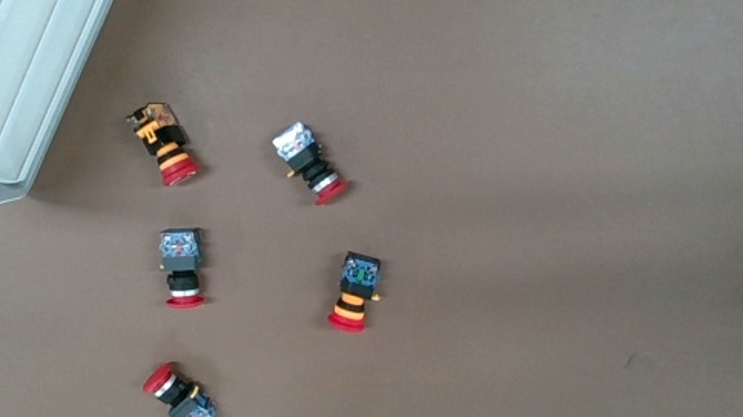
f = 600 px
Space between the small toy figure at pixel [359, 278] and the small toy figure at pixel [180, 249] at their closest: 12.8 centimetres
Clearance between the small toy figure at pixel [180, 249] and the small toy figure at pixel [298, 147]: 10.6 centimetres
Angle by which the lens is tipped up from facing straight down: 9 deg
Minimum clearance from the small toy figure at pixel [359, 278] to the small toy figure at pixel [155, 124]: 16.6 centimetres
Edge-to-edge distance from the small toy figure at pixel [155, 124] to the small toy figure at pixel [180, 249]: 4.5 centimetres
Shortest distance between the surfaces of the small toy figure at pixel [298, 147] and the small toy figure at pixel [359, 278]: 5.4 centimetres
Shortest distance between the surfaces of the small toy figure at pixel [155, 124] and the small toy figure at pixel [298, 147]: 7.7 centimetres
